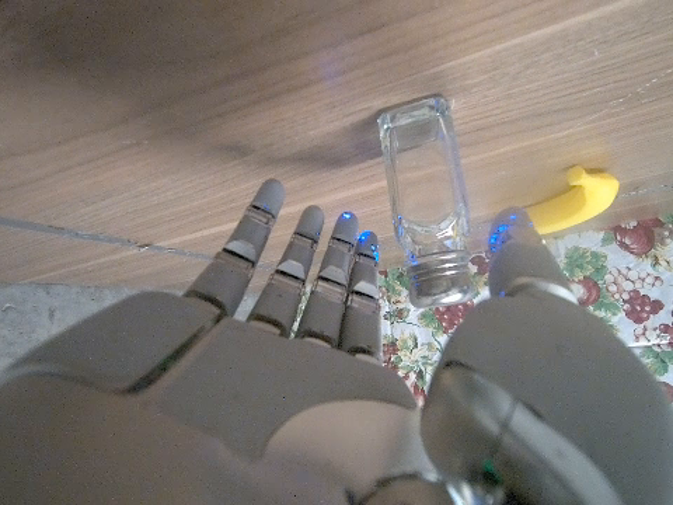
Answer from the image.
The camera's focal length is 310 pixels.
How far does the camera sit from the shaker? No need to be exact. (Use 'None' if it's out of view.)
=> 157 millimetres
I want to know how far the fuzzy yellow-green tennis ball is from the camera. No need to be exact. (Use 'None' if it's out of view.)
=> None
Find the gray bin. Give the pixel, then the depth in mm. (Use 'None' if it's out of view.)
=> None
